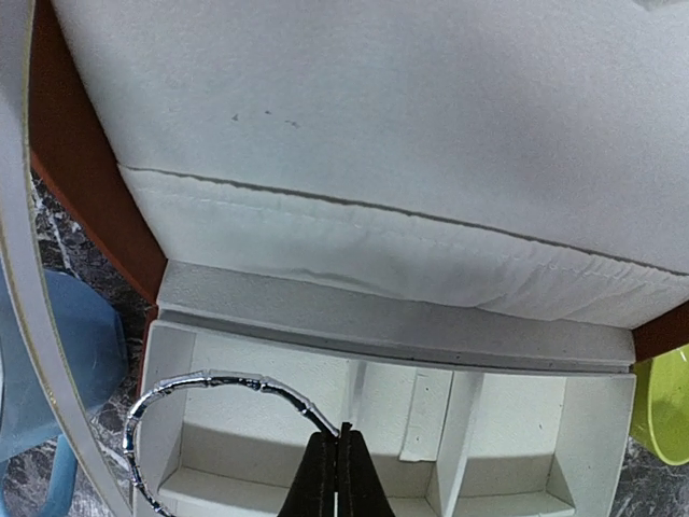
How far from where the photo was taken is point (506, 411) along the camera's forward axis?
18.3 cm

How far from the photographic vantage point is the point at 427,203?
8.4 centimetres

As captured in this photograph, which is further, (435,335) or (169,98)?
(435,335)

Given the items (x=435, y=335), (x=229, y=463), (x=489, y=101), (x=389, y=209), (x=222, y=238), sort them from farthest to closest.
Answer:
(x=229, y=463) → (x=435, y=335) → (x=222, y=238) → (x=389, y=209) → (x=489, y=101)

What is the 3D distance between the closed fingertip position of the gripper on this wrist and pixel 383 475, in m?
0.103

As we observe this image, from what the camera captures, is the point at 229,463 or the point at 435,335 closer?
the point at 435,335

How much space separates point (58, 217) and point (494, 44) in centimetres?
24.6

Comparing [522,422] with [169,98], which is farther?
[522,422]

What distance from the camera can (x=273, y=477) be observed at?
0.169 m

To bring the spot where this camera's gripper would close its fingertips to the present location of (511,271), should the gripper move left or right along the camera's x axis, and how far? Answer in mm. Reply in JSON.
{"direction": "right", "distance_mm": 55}

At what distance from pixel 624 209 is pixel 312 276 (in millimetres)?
99

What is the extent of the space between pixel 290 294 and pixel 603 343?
5.67 inches

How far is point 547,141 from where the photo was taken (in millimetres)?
60

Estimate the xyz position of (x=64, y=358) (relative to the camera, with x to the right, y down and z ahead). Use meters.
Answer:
(-0.066, 0.024, 0.071)

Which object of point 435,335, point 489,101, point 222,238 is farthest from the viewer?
point 435,335

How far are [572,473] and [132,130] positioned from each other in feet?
0.823

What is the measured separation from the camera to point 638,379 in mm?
155

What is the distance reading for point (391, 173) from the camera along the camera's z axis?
3.01 inches

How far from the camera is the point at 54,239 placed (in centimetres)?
18.5

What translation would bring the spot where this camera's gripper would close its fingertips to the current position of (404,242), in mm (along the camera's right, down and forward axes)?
(18, -56, 5)

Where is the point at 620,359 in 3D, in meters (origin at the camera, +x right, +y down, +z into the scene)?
(0.138, 0.048, 0.136)

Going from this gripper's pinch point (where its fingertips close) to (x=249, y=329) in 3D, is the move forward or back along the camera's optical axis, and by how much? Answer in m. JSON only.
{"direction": "forward", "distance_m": 0.036}

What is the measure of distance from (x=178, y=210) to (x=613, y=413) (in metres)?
0.214

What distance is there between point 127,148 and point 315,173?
0.047m

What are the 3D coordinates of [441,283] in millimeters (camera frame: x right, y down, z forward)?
(35, 8, 118)

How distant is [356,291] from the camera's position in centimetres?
13.4

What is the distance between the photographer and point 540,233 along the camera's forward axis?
0.287 feet
